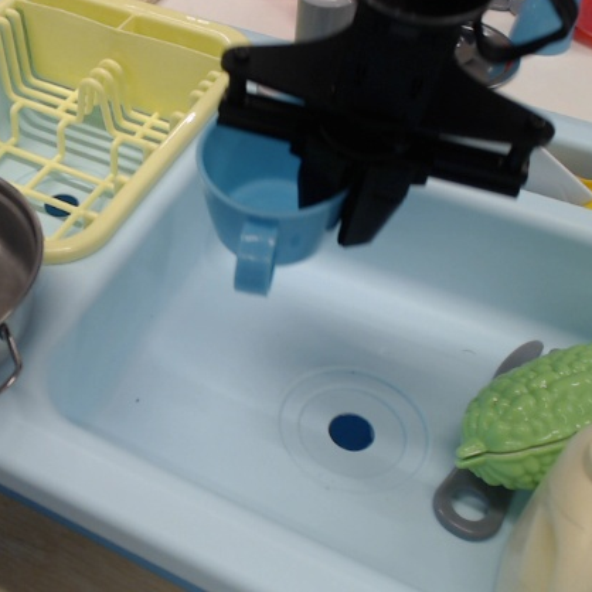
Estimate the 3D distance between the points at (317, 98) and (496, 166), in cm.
6.4
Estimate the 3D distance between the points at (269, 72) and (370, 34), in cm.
3.9
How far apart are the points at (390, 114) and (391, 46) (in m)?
0.03
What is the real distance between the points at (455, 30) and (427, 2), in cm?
1.6
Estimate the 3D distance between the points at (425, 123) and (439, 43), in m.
0.03
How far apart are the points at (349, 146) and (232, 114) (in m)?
0.04
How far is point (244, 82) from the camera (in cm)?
28.1
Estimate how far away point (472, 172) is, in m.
0.28
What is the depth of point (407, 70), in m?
0.25
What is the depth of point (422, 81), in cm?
24.8
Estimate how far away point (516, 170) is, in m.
0.28
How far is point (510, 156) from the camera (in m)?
0.27
